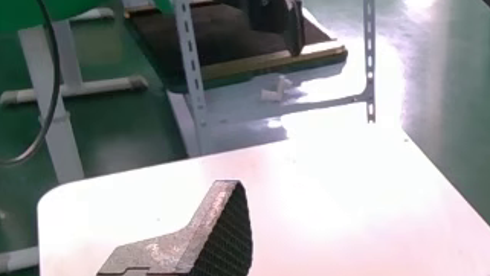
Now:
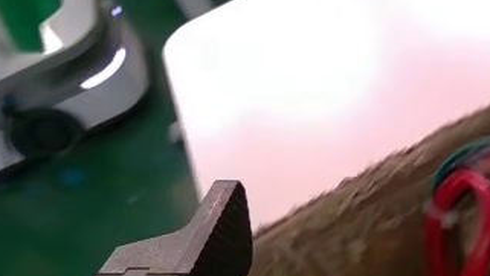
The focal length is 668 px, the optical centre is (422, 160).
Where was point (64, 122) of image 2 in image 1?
out of view
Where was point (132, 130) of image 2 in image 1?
out of view
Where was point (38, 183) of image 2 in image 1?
out of view
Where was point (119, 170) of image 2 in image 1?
out of view
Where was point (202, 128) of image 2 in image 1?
out of view
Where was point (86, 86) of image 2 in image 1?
out of view
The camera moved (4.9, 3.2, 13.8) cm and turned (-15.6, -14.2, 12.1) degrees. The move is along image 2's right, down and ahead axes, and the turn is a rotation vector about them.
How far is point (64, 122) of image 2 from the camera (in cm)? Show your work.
Same point in image 1: out of view, so can't triangulate
Depth by eye ≈ 194.6 cm
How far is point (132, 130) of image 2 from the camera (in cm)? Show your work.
Same point in image 1: out of view, so can't triangulate
Depth by eye ≈ 201.9 cm
